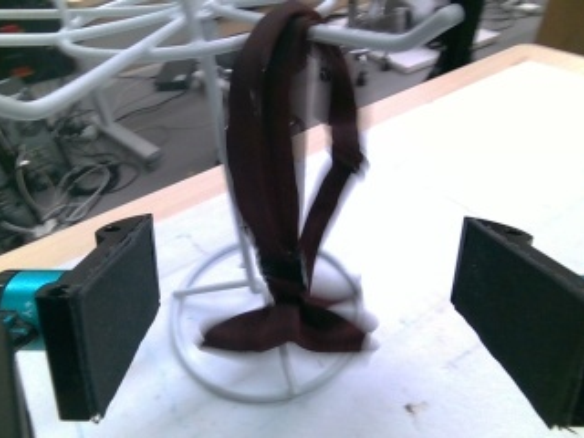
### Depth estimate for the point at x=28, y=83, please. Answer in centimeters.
roughly 217.9 centimeters

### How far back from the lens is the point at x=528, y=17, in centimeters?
roughly 261.4 centimeters

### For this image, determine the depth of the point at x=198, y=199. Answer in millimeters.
roughly 398 millimeters

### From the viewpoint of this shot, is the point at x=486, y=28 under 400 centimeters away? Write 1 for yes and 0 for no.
1

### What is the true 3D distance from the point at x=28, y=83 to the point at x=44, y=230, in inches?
roughly 55.4 inches

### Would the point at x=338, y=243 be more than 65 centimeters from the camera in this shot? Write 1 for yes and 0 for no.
0

